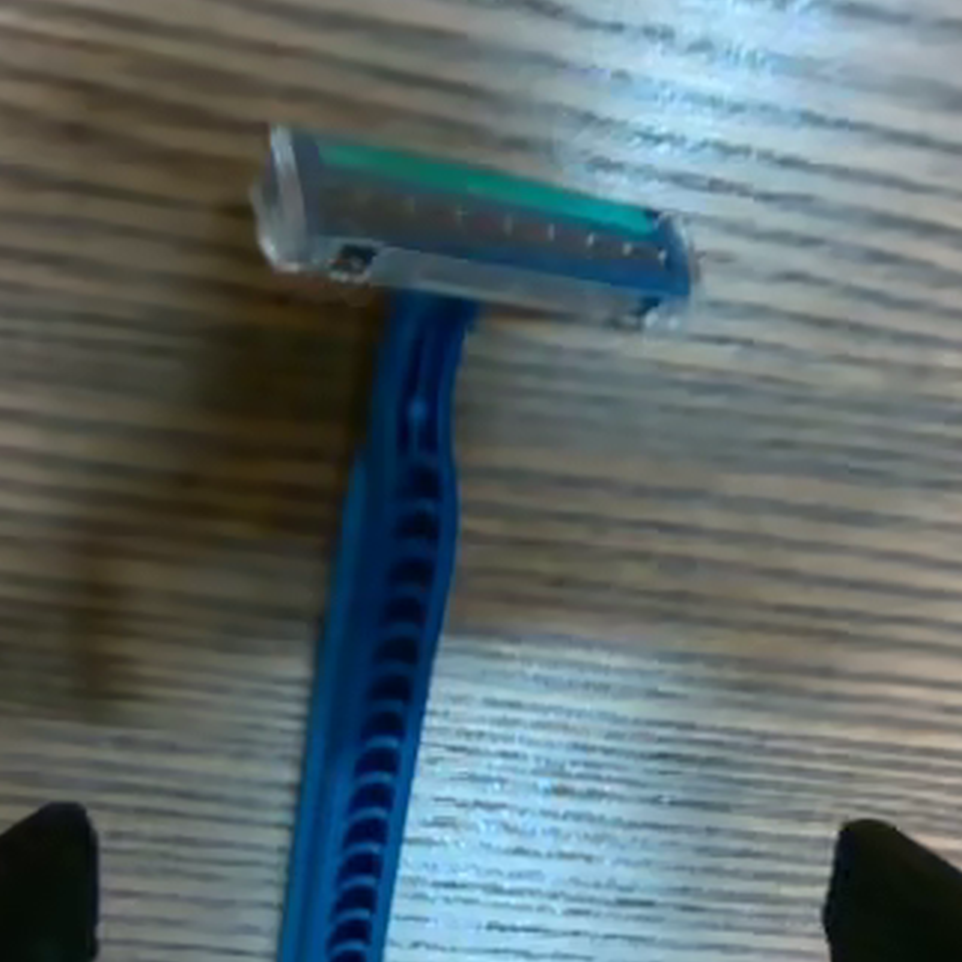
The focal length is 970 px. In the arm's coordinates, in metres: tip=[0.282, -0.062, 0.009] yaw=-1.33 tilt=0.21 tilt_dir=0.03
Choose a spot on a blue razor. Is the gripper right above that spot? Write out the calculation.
Blue razor: at (385, 659)
Spot straight below the gripper: (456, 757)
Offset right in the image ≈ -0.008 m
Offset up in the image ≈ 0.014 m
Image right, in the arm's axes = (cos(yaw), sin(yaw)) = (cos(-1.33), sin(-1.33)) = (0.238, -0.971)
Image up, in the arm's axes = (-sin(yaw), cos(yaw)) = (0.971, 0.238)
Move = offset right × image right + offset up × image up = -0.008 × (0.238, -0.971) + 0.014 × (0.971, 0.238) = (0.012, 0.011) m
New position = tip + move = (0.282, -0.062) + (0.012, 0.011) = (0.294, -0.051) m
Distance to move = √(0.012² + 0.011²) = 0.016 m
Lined up (within 0.02 m)? 0.016 < 0.02, so yes
